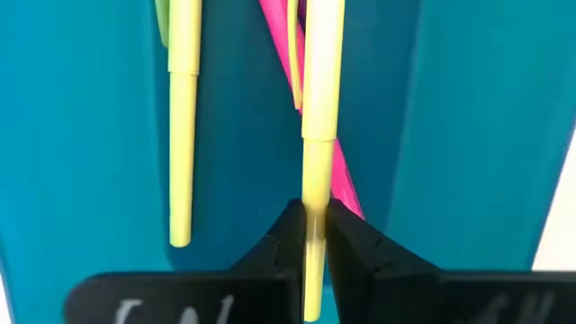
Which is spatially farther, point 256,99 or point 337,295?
point 256,99

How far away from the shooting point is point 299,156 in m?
0.127

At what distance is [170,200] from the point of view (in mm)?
126

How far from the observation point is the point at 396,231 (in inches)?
5.41

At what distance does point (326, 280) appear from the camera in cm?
14.2

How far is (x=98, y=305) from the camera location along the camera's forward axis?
0.117 feet

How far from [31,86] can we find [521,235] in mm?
229

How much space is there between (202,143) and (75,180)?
60mm

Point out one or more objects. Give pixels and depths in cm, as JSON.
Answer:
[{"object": "pink marker", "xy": [342, 175], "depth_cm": 12.5}, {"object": "yellow marker", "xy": [319, 108], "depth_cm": 9.2}]

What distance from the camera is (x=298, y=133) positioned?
0.125m

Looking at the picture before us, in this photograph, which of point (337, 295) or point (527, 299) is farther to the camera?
point (337, 295)

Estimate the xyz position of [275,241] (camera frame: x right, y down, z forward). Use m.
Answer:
(-0.004, 0.019, 0.071)

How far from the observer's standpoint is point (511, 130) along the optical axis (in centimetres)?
12.6

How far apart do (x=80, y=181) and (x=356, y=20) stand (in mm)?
136

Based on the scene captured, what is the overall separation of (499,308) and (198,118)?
0.114 m

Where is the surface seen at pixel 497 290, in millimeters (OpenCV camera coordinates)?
(25, 15, 35)

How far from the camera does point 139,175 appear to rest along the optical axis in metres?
0.128
